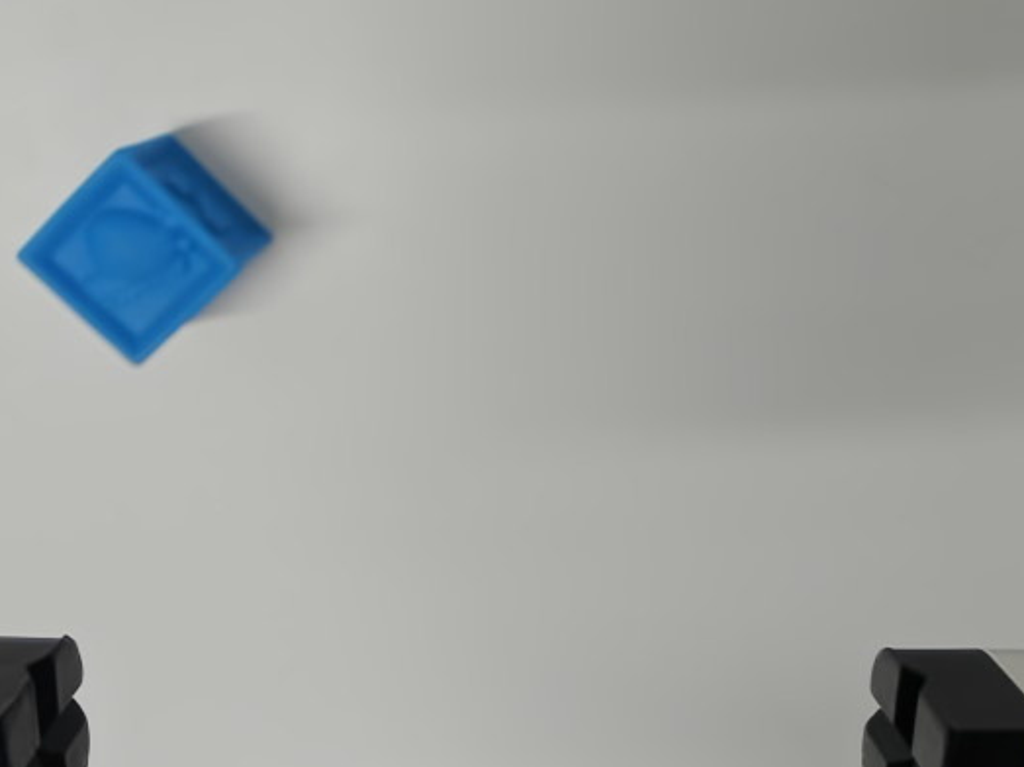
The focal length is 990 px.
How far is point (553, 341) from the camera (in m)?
0.396
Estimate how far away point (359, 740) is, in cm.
46.3
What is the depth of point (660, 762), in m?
0.464
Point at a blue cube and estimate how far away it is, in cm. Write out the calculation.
Position in the image: (153, 237)
Opposite edges: (76, 312), (212, 177)
Size in the image = √((212 − 76)² + (312 − 177)²) = 192 px
Real size ≈ 7.0 cm
Distance = focal length × real size ÷ size in the image = 990 × 7.0 ÷ 192 = 36.1 cm
